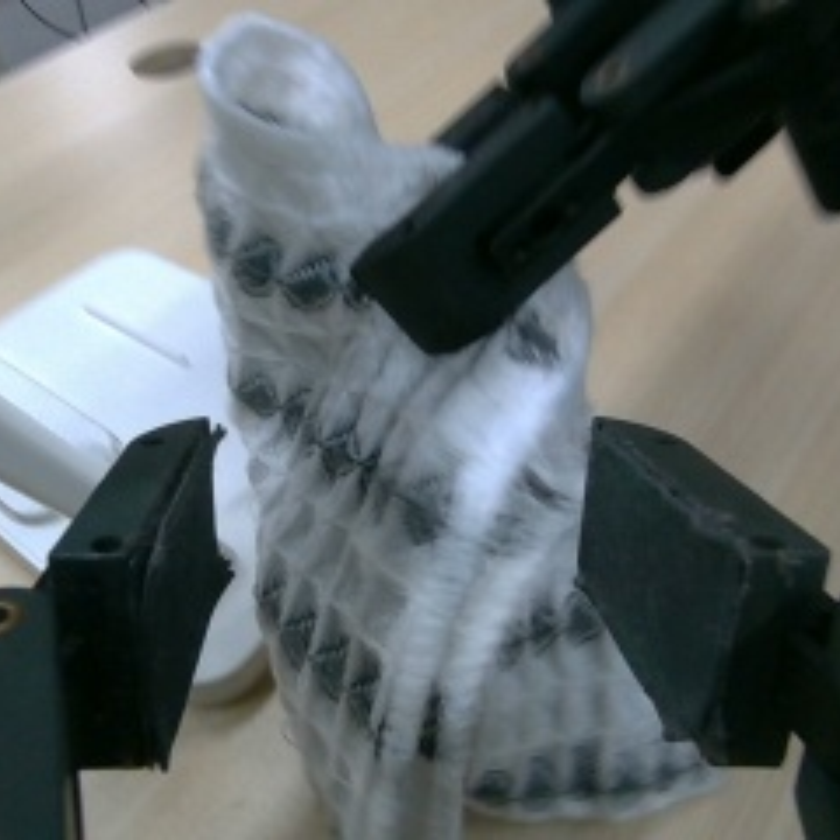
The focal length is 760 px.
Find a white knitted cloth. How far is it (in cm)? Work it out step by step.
Pixel: (460, 691)
Opposite edges: (252, 463), (581, 378)
Size in pixels = √((581 - 252)² + (463 - 378)²) = 340 px
True size ≈ 6.3 cm
Distance = focal length × true size / size in pixels = 760 × 6.3 / 340 = 14.1 cm
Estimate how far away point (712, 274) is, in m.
0.29
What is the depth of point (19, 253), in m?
0.35
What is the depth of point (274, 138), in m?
0.12
